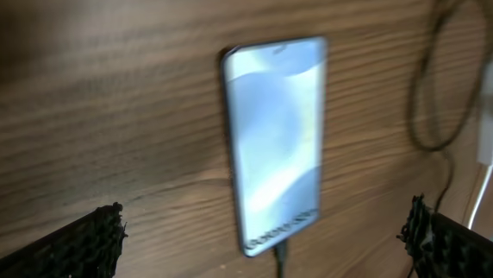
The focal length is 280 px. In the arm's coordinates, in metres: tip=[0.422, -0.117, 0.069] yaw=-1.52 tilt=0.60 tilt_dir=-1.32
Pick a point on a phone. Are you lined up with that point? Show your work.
Phone: at (277, 140)
Going straight down, the gripper lands at: (174, 141)
Gap right in the picture ≈ 0.068 m
Gap up in the picture ≈ -0.011 m
Picture right, in the arm's axes = (cos(yaw), sin(yaw)) = (cos(-1.52), sin(-1.52)) = (0.051, -0.999)
Picture up, in the arm's axes = (-sin(yaw), cos(yaw)) = (0.999, 0.051)
Move = gap right × picture right + gap up × picture up = 0.068 × (0.051, -0.999) + (-0.011) × (0.999, 0.051) = (-0.008, -0.068) m
Goal = tip + move = (0.422, -0.117) + (-0.008, -0.068) = (0.414, -0.185) m
Length of the move = √((-0.008)² + (-0.068)²) = 0.068 m
Lined up (within 0.02 m)? 0.068 ≥ 0.02, so no
